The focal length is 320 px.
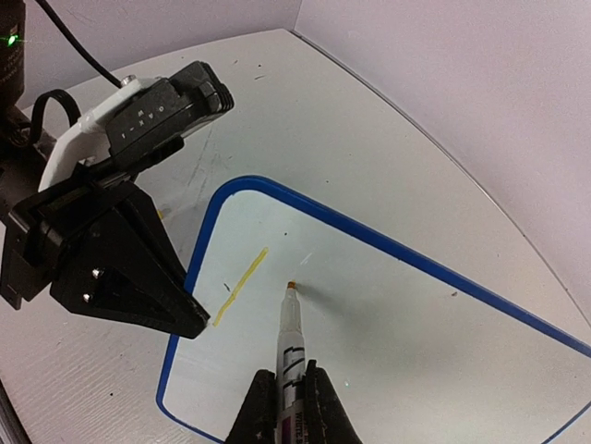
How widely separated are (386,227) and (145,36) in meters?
0.513

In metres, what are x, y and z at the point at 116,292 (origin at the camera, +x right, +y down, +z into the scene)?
(-0.093, 0.037, 0.153)

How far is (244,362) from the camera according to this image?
0.545 ft

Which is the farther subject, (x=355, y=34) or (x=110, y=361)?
(x=355, y=34)

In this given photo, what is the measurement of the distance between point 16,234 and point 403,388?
0.204m

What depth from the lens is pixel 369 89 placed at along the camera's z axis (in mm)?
573

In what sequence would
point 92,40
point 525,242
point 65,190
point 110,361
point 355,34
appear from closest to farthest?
point 65,190, point 110,361, point 92,40, point 525,242, point 355,34

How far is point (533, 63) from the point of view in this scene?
0.359m

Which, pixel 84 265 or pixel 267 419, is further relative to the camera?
pixel 84 265

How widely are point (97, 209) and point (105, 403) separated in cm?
20.5

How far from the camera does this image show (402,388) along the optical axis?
0.501 feet

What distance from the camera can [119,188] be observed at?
0.491 ft

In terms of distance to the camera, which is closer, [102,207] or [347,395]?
[102,207]

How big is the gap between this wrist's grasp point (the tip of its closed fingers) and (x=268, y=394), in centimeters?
2.1

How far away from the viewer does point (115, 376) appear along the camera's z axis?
0.237 metres

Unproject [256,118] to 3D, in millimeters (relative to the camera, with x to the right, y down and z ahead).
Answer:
(-47, -153, 450)

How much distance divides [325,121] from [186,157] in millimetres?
226

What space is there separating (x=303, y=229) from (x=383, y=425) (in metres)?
0.144

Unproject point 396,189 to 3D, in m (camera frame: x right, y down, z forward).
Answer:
(0.156, -0.049, 0.439)

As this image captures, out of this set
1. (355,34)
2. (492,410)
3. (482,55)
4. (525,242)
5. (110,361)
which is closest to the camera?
(492,410)

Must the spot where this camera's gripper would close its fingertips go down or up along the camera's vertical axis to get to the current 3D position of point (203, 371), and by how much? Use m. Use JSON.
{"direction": "down", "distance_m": 0.040}

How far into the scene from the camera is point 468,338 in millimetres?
132

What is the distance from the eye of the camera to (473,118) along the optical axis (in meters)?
0.491

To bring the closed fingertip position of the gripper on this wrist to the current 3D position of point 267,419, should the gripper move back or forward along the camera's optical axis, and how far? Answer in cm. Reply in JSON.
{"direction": "back", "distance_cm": 2.8}

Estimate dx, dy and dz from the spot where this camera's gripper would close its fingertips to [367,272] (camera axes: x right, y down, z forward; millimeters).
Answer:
(31, -31, 36)

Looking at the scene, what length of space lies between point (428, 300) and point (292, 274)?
62 mm

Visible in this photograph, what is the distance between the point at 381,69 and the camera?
586 mm
